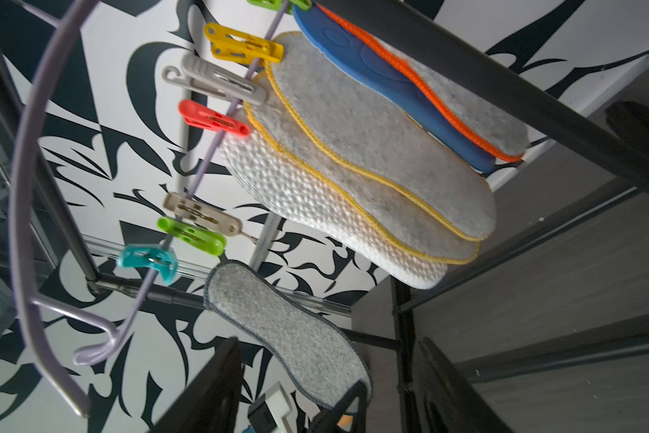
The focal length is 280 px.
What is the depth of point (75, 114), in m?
0.544
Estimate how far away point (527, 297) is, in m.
0.453
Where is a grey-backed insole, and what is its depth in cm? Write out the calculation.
Position in the image: (317, 356)
Edge pixels: (215, 267), (350, 387)
Apparent size = sqrt((350 - 215)^2 + (387 - 267)^2) = 181 px
Real size: about 22.2 cm
Distance from the camera = focal length * real size / apparent size = 280 * 22.2 / 181 = 34.3 cm
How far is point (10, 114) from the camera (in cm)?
23.8
